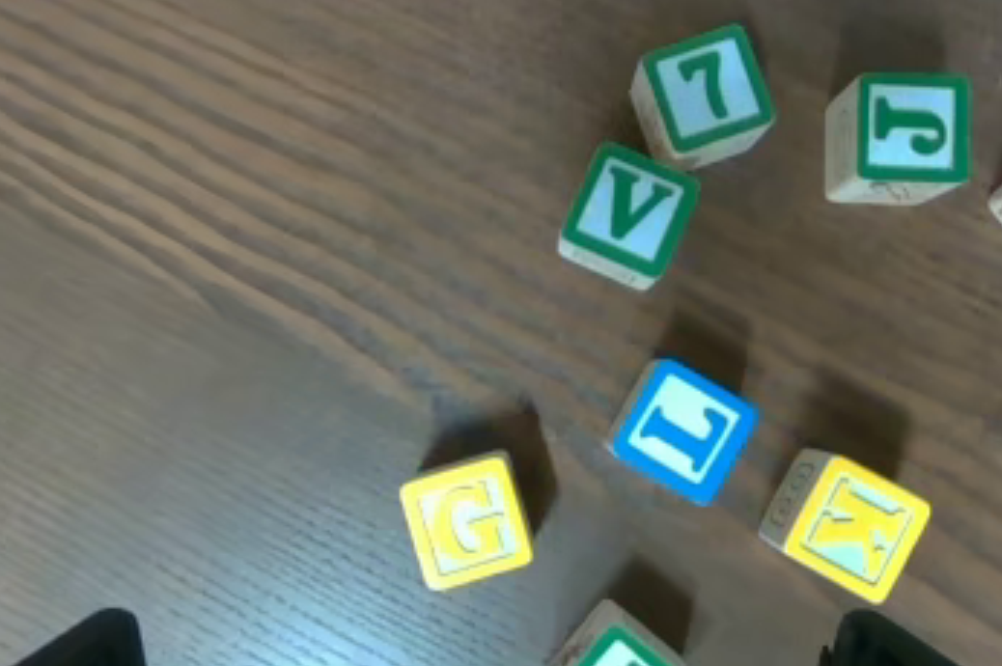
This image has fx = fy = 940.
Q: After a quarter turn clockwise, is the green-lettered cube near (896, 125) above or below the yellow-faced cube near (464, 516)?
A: below
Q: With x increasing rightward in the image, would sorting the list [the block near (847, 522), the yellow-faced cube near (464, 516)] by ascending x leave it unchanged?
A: no
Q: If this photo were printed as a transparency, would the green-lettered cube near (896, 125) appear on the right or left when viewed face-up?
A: right
